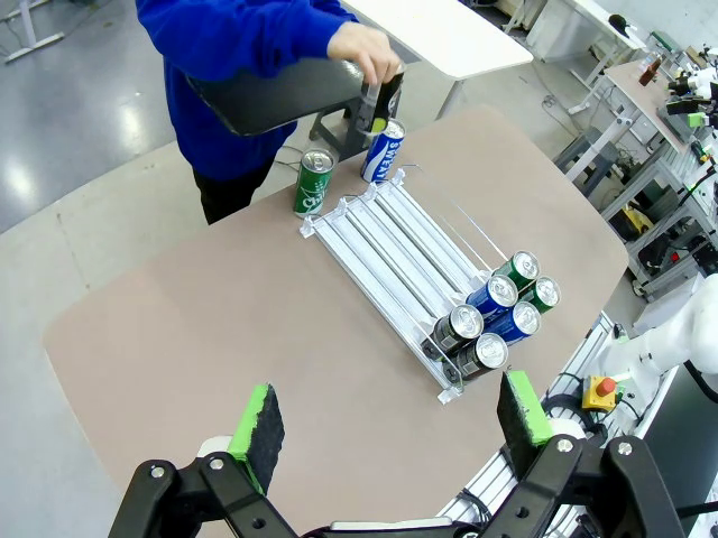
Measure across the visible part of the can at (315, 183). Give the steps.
Physical size ≈ 4.9 cm
Opposite edges: (298, 180), (327, 186)
Apparent size = sqrt((327 - 298)^2 + (186 - 180)^2) = 30 px
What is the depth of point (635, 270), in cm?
206.7
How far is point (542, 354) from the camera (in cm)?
71.2
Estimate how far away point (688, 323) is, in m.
0.67
